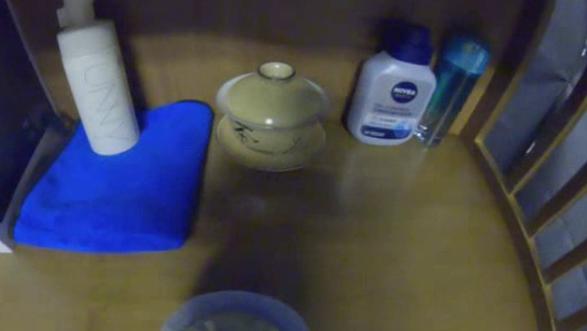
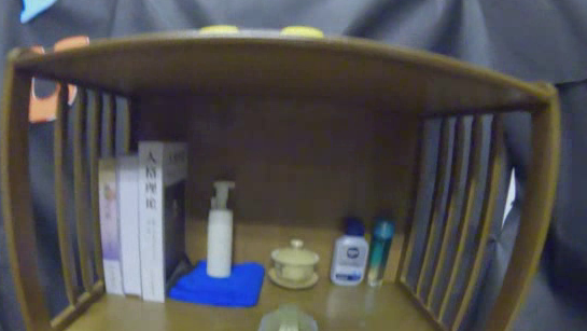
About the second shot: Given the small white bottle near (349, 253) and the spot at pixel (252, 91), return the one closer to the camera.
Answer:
The spot at pixel (252, 91).
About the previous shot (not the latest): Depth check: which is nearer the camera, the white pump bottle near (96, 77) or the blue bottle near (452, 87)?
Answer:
The white pump bottle.
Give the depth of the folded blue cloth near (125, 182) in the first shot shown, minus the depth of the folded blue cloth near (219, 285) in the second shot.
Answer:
-29.8 cm.
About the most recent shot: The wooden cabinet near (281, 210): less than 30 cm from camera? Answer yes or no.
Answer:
No.
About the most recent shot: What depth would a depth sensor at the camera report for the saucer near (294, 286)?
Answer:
Roughly 55.5 cm.
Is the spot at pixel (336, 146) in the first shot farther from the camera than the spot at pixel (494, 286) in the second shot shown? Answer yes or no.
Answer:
No.
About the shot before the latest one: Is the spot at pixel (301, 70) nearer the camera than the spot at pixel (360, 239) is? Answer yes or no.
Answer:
No.
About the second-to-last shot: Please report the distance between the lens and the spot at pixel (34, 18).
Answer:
Roughly 19.6 cm.
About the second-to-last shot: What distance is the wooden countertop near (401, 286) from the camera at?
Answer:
Roughly 21.1 cm.
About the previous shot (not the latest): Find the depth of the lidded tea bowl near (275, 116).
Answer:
Roughly 23.1 cm.
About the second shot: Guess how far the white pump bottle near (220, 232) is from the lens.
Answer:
Roughly 57.1 cm.
